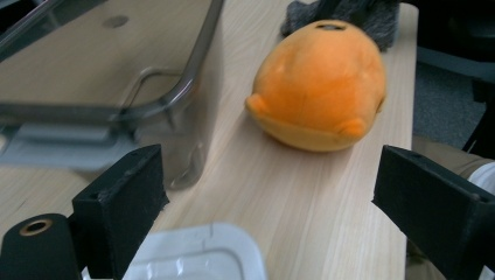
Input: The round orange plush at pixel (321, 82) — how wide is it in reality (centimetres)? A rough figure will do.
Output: About 11 centimetres, judging by the image.
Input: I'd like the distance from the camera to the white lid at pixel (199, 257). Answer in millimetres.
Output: I'd say 206 millimetres.
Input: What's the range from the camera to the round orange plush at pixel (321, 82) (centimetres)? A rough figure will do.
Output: Depth: 21 centimetres.
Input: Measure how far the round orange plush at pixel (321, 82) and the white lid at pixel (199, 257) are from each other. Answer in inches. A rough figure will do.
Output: Close to 7 inches.
